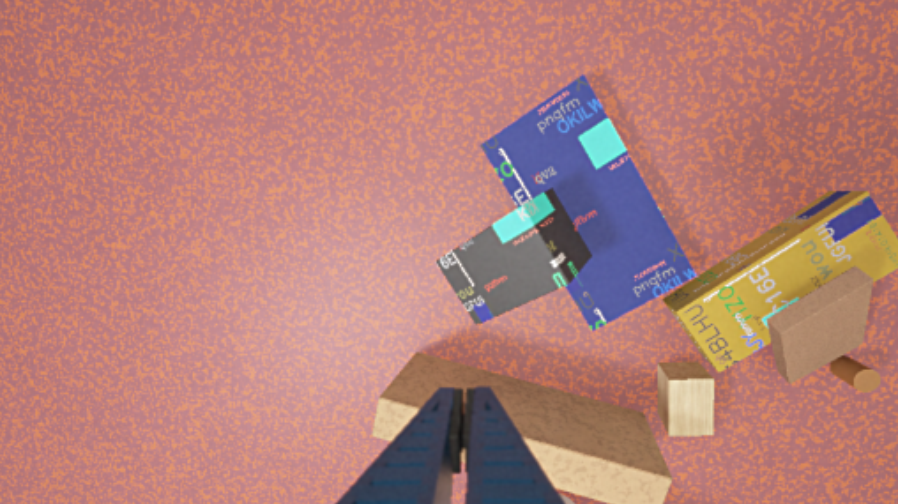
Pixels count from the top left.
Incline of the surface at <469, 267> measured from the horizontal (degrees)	25
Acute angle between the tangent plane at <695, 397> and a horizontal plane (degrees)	0
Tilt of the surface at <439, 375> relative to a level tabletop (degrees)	90
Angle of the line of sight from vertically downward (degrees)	15
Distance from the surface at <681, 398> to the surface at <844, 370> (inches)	4.0
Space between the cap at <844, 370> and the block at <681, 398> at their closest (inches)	3.2
